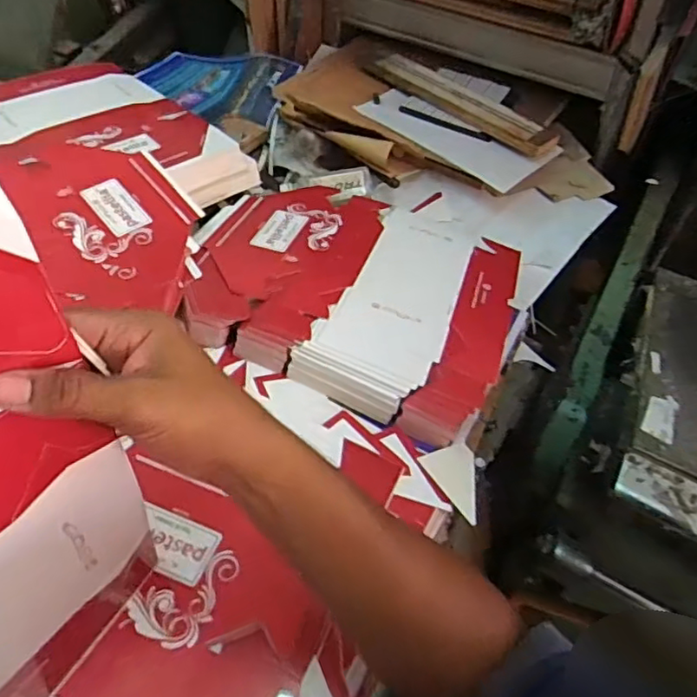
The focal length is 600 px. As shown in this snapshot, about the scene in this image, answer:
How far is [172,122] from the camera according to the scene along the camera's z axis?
890 mm

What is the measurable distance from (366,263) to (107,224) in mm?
312

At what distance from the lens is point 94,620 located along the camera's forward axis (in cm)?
46.3

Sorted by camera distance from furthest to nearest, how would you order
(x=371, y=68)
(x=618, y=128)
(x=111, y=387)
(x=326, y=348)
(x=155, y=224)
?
(x=371, y=68)
(x=618, y=128)
(x=155, y=224)
(x=326, y=348)
(x=111, y=387)

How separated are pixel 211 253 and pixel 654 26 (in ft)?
2.510

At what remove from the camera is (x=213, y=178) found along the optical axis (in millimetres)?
829

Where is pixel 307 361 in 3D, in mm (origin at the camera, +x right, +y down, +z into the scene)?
(-44, 12, 637)

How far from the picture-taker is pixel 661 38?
88.3cm

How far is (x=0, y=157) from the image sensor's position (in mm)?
761

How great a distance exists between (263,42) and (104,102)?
336 millimetres

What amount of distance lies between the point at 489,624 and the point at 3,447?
301 mm

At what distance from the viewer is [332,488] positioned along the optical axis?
1.163 ft

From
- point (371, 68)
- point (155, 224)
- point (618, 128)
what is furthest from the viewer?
point (371, 68)

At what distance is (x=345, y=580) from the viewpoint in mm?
380

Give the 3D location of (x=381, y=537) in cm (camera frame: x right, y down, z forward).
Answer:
(2.0, 11.4, 37.2)

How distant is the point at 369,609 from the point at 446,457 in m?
0.266

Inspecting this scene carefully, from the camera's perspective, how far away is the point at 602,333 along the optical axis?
0.826 m

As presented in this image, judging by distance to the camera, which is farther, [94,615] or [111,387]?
[94,615]

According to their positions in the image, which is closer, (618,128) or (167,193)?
(167,193)

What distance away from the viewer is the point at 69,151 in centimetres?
77.5

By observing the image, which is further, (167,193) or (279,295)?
(167,193)

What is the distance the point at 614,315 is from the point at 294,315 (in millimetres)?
461

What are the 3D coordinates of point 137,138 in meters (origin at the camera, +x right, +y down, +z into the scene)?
(-0.304, -0.303, 0.846)
